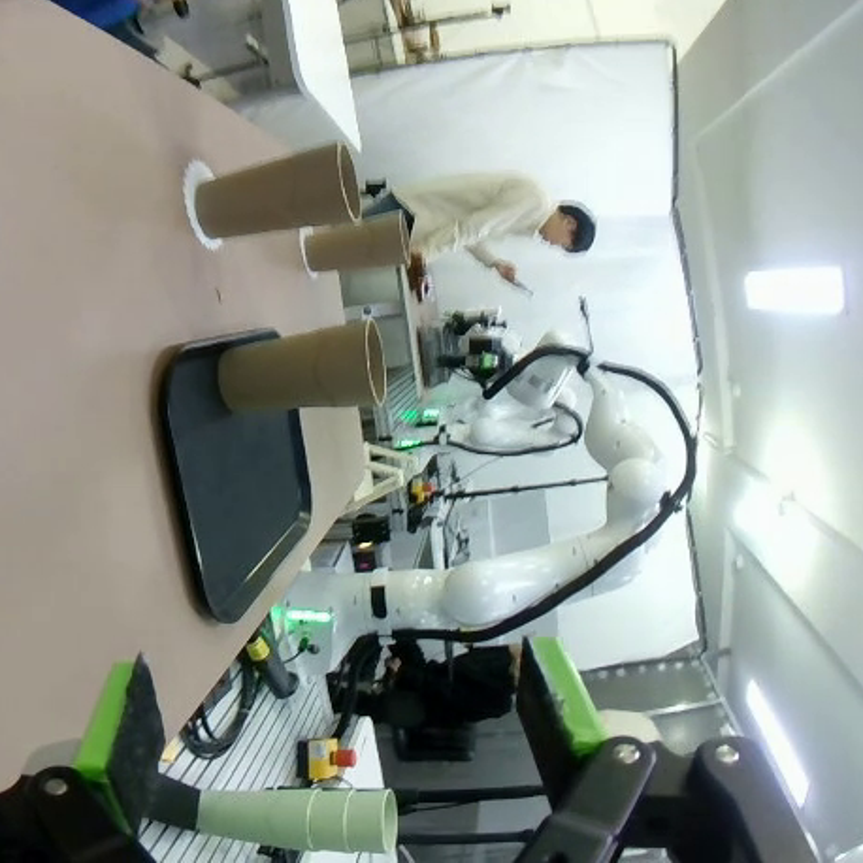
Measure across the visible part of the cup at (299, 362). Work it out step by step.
True size ~ 6.9 cm
Opposite edges: (295, 335), (307, 406)
Size in the image = sqrt((307 - 295)**2 + (406 - 335)**2) = 72 px
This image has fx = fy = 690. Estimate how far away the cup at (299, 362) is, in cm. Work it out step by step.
Depth = focal length * true size / size in the image = 690 * 6.9 / 72 = 66.1 cm
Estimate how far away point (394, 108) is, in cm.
295.5
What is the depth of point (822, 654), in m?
2.53
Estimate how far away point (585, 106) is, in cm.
284.1
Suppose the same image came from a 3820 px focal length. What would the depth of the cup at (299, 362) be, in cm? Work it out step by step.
Depth = focal length * true size / size in the image = 3820 * 6.9 / 72 = 366.1 cm
